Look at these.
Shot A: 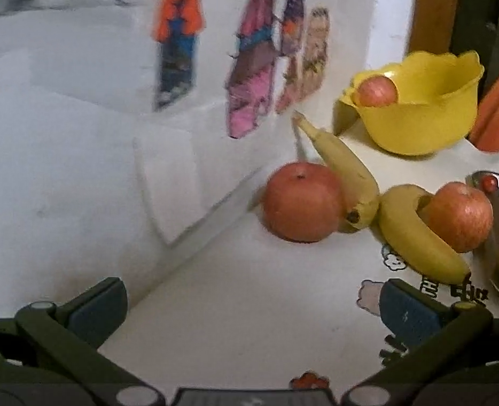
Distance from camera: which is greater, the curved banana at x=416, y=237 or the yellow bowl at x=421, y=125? The farther one is the yellow bowl.
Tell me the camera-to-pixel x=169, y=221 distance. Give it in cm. Close to 23.4 centimetres.
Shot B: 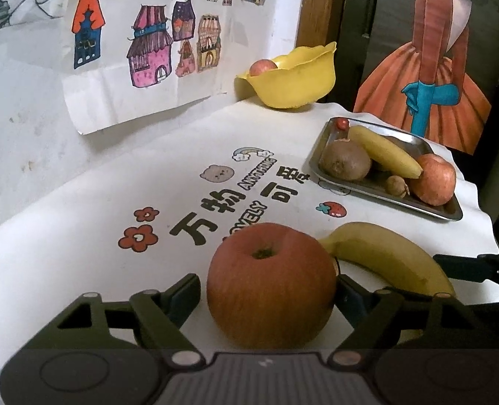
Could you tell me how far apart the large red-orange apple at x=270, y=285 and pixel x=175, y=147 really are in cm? They're about 28.1 centimetres apart.
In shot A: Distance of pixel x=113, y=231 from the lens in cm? The camera is 21.0 centimetres from pixel x=113, y=231.
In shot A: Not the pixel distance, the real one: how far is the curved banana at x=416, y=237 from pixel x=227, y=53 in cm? Straight line: 20.7 centimetres.
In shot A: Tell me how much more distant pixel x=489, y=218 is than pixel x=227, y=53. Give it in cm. 6.1 centimetres.
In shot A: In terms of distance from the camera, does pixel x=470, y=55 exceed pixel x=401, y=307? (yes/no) yes
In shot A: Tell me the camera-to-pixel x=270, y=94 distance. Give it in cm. Roughly 33.5 centimetres.
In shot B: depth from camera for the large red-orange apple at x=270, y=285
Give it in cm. Looks like 11.1 centimetres.
